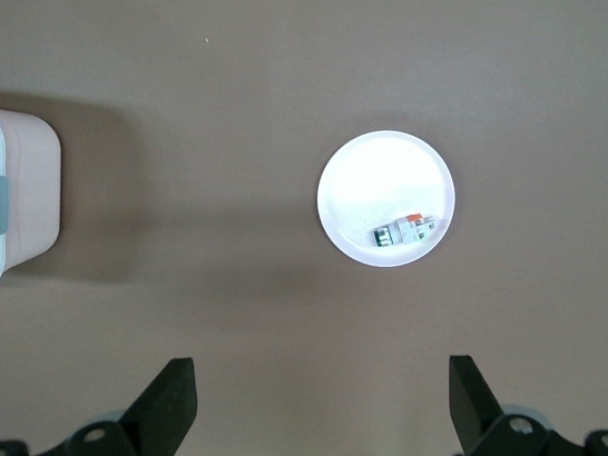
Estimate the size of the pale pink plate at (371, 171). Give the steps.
Real span ≈ 18.7 cm
Opposite edges: (337, 248), (435, 150)
Span in pixels = √((435 - 337)² + (248 - 150)²) = 139 px
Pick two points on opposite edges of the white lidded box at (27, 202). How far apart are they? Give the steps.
Real span ≈ 18.3 cm
Opposite edges: (27, 115), (27, 259)
Span in pixels = 259 - 115 = 144 px
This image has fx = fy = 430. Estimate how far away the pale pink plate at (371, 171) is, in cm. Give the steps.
Depth = focal length × real span / span in pixels = 430 × 18.7 / 139 = 57.8 cm
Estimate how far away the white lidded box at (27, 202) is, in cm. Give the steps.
Depth = focal length × real span / span in pixels = 430 × 18.3 / 144 = 54.6 cm
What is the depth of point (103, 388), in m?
0.645
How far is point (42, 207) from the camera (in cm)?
55.5
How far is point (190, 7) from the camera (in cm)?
56.7
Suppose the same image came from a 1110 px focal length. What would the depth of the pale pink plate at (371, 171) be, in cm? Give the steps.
Depth = focal length × real span / span in pixels = 1110 × 18.7 / 139 = 149.3 cm
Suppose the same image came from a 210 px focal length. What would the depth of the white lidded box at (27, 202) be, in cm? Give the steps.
Depth = focal length × real span / span in pixels = 210 × 18.3 / 144 = 26.7 cm
